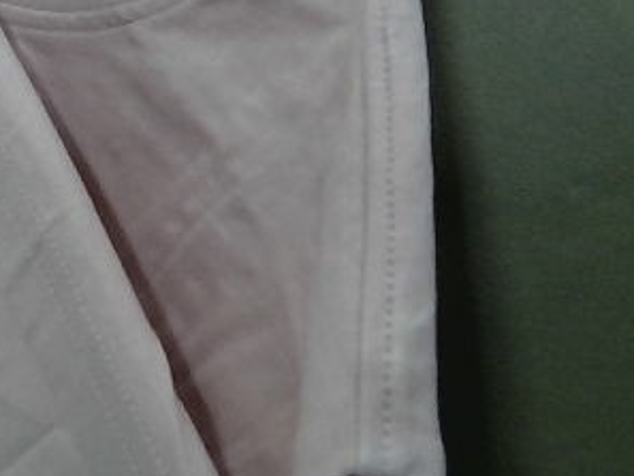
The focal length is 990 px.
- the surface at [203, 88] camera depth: 8.8 inches
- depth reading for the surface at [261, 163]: 8.6 inches
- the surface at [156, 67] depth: 8.9 inches
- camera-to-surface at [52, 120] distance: 9.2 inches
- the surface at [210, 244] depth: 8.7 inches
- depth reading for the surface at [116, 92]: 9.1 inches
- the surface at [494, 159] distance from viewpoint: 8.2 inches
